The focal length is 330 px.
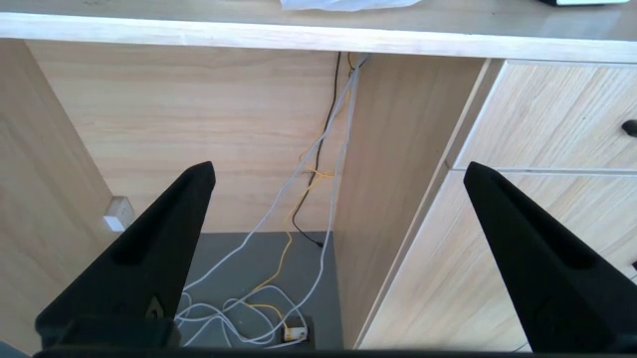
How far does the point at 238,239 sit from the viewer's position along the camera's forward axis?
4.018ft

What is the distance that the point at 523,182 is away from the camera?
0.403 m

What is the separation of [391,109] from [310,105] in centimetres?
35.3

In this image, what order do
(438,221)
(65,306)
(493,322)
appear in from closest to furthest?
(65,306), (438,221), (493,322)

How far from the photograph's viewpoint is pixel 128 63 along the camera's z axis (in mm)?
769

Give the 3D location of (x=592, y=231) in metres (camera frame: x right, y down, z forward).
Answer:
(0.441, 0.069, 0.519)

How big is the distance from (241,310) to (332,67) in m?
0.806

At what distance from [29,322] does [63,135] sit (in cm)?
45.9

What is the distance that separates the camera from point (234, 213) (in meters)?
1.189

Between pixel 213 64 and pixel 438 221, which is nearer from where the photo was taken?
pixel 438 221

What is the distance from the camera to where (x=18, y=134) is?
716 mm

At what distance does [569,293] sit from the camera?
0.250 feet

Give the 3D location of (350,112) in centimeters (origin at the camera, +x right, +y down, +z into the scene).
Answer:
(8.9, -19.4, 84.9)

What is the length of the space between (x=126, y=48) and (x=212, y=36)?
0.669m

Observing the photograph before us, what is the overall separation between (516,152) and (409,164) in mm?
148

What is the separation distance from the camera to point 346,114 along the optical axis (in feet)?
2.867

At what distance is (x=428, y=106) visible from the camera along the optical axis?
41.5 cm

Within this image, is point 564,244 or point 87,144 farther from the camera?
point 87,144

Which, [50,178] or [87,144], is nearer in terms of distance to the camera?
[50,178]

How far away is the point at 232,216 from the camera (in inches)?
47.17

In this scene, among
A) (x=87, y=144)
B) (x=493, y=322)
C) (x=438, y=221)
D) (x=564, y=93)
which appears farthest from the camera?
(x=87, y=144)

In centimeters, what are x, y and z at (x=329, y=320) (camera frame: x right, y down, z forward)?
(4.4, 43.6, 107.5)

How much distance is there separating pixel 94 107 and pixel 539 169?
0.979 metres
